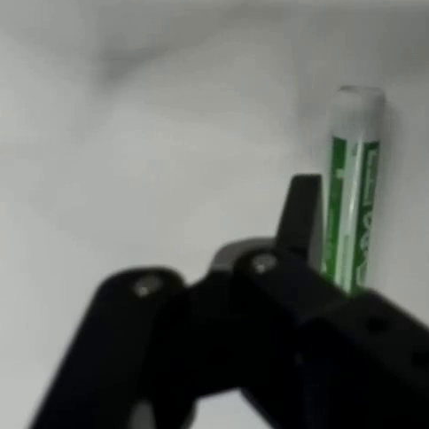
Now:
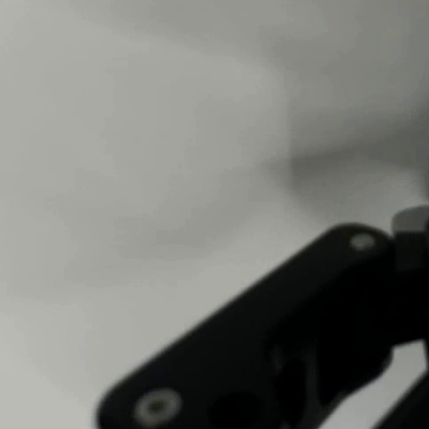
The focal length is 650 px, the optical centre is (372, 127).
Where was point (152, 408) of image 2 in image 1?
on the gripper
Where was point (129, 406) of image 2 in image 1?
on the gripper
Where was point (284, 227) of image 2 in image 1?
hidden
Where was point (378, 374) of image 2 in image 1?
on the gripper
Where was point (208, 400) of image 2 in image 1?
on the gripper
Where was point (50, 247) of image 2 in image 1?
out of view
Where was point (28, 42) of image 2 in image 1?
out of view
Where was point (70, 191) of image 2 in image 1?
out of view
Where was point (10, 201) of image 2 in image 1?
out of view
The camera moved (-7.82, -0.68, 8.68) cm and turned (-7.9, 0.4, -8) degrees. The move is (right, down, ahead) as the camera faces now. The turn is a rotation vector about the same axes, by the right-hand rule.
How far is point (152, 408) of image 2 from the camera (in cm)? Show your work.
In image 1: it moves with the camera, so can't triangulate
Depth by eye ≈ 8.2 cm
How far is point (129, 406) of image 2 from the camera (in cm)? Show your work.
In image 1: it moves with the camera, so can't triangulate
Depth by eye ≈ 8.3 cm
